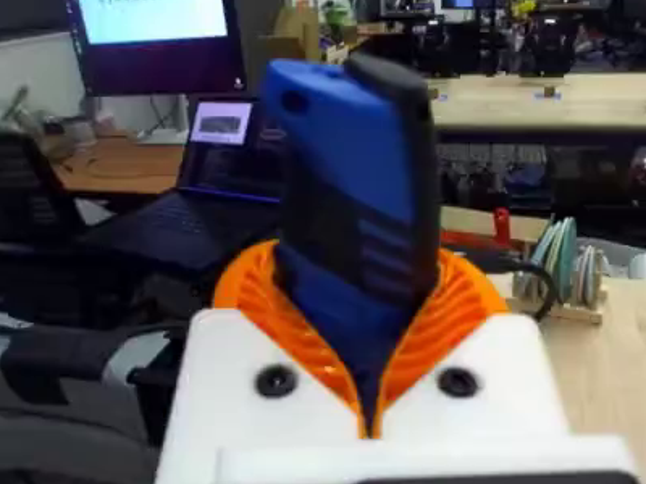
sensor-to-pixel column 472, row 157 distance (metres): 3.20
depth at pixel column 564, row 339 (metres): 0.74
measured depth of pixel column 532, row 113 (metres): 2.30
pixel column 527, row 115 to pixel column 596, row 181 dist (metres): 0.64
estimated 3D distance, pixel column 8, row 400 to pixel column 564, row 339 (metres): 0.61
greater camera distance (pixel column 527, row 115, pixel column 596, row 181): pixel column 596, row 181
